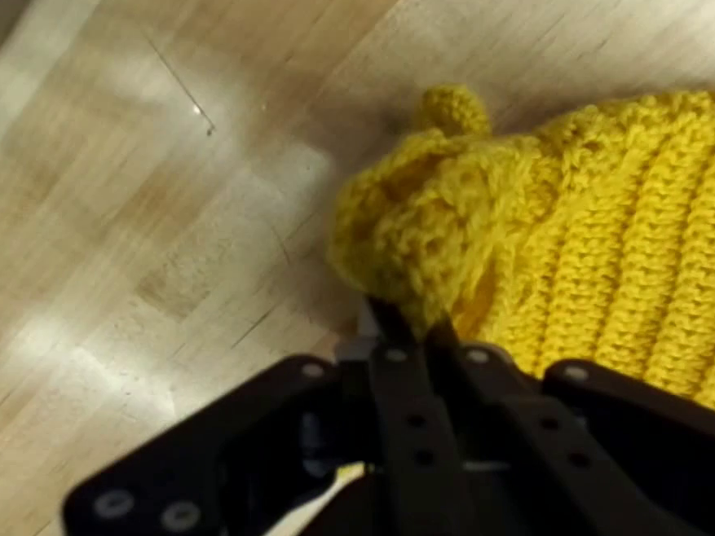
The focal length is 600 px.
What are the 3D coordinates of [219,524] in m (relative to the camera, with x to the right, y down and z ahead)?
(-0.020, 0.038, 0.086)

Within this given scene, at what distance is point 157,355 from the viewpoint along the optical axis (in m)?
0.27

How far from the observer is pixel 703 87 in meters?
0.24

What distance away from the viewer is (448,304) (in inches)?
6.45

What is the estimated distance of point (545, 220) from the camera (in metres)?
0.24

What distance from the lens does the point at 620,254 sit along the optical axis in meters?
0.25

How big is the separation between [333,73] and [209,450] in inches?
6.60

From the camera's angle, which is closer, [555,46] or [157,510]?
[157,510]

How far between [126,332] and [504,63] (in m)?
0.19

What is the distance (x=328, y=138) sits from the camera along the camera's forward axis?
23.6cm

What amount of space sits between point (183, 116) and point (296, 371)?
5.70 inches

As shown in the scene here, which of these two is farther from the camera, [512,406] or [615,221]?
[615,221]

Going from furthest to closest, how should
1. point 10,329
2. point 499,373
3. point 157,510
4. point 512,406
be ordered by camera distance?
point 10,329, point 499,373, point 512,406, point 157,510

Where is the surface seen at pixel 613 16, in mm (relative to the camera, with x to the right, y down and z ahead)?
(92, -92, 229)

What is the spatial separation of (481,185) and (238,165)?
11.1cm

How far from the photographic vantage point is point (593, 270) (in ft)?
0.83

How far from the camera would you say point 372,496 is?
0.301 feet

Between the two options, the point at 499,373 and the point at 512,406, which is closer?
the point at 512,406

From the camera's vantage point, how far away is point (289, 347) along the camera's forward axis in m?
0.27

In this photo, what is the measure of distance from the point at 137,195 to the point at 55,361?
0.09 meters

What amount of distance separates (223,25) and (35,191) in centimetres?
10.1

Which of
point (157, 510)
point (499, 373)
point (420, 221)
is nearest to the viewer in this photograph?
point (157, 510)

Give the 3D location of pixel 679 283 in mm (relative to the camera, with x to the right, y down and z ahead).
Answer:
(128, 6, 254)
